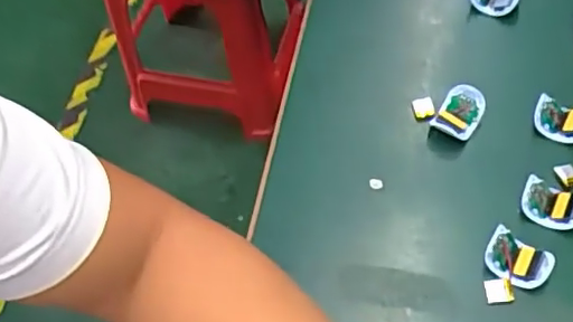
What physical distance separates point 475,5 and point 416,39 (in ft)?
0.202

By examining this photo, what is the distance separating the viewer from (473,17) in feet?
1.791

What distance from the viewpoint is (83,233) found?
0.331m

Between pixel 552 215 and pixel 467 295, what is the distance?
0.089m

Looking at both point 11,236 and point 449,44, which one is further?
point 449,44

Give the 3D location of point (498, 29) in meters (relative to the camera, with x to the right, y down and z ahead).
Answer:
(0.181, -0.112, 0.542)

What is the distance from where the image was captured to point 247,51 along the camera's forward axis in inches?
47.89

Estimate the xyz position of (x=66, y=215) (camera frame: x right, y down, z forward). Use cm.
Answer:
(-11.2, 2.8, 32.9)

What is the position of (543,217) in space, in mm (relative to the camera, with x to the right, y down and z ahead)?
(178, 39, 433)

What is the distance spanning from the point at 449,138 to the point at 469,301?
13.1 cm

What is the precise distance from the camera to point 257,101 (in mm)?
1329

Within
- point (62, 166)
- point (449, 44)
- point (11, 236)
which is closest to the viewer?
point (11, 236)

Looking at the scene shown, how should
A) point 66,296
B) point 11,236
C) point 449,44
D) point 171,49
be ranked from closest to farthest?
1. point 11,236
2. point 66,296
3. point 449,44
4. point 171,49

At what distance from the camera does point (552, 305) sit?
1.320 ft

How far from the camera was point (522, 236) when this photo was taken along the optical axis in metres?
0.433

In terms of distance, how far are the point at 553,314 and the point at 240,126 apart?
1.054 meters

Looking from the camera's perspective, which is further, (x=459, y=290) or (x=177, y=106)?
(x=177, y=106)

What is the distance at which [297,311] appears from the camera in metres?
0.345

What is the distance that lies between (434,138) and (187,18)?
3.813 ft

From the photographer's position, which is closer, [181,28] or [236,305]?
[236,305]

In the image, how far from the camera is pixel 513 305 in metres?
0.404

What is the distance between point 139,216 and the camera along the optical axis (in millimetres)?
370

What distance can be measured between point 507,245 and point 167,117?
1169 mm
